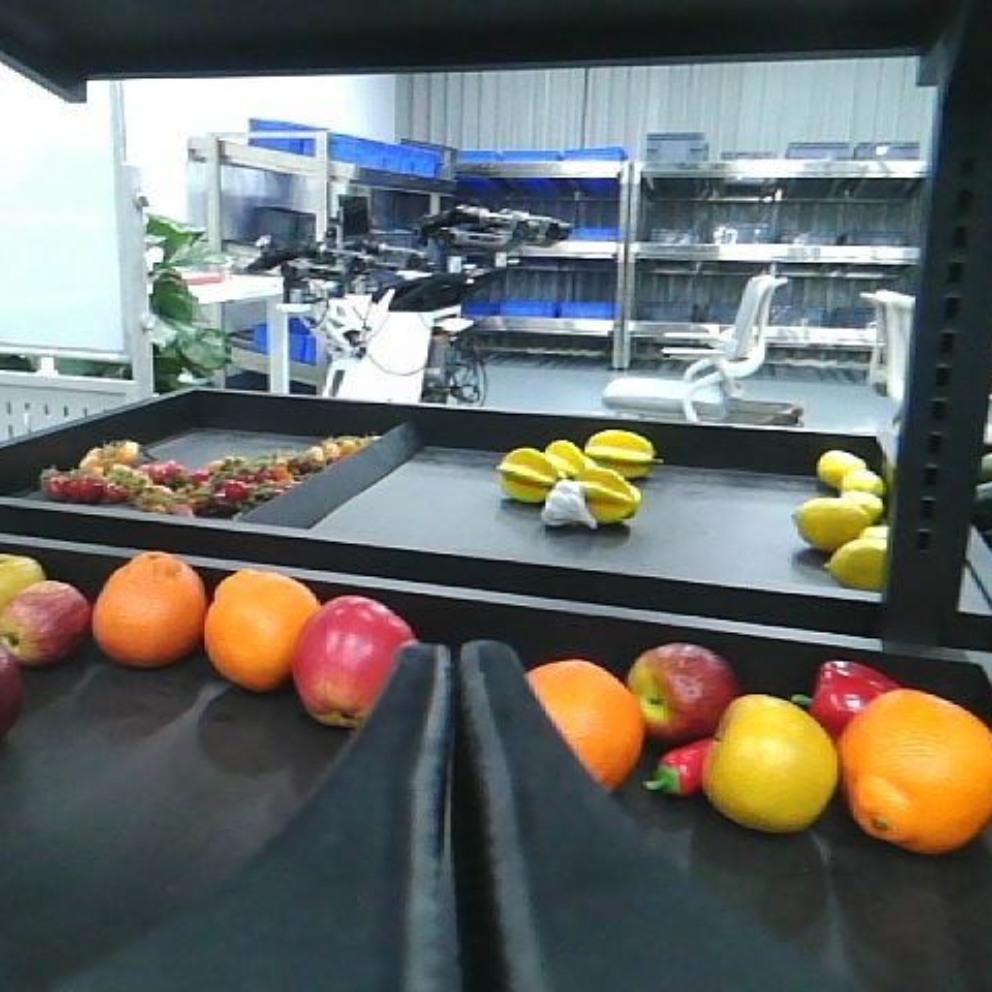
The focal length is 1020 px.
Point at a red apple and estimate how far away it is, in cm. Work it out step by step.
Position in the image: (350, 658)
Opposite edges: (308, 711), (380, 602)
Size in pixels = sqrt((380 - 308)**2 + (711 - 602)**2) = 131 px
Actual size ~ 9.3 cm
Distance = focal length * actual size / size in pixels = 1020 * 9.3 / 131 = 72.4 cm
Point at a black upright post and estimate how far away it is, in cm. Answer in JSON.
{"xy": [953, 333], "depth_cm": 72.5}
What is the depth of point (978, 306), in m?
0.718
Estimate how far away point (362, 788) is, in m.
0.085
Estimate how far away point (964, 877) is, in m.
0.598
